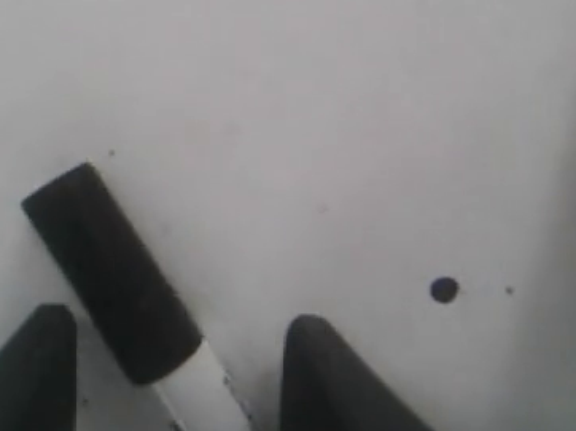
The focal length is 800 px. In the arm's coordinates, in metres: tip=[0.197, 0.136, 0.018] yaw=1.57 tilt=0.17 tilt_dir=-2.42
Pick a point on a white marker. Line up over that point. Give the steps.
White marker: at (201, 427)
Where the gripper would land: (180, 375)
Error right in the image ≈ 0.003 m
Error up in the image ≈ -0.008 m
Image right, in the arm's axes = (cos(yaw), sin(yaw)) = (cos(1.57), sin(1.57)) = (0.001, 1.000)
Image up, in the arm's axes = (-sin(yaw), cos(yaw)) = (-1.000, 0.001)
Move = error right × image right + error up × image up = 0.003 × (0.001, 1.000) + (-0.008) × (-1.000, 0.001) = (0.008, 0.003) m
Target = tip + move = (0.197, 0.136) + (0.008, 0.003) = (0.205, 0.139) m
Distance to move = √(0.008² + 0.003²) = 0.009 m
Already lined up (within 0.02 m)? 0.009 < 0.02, so yes
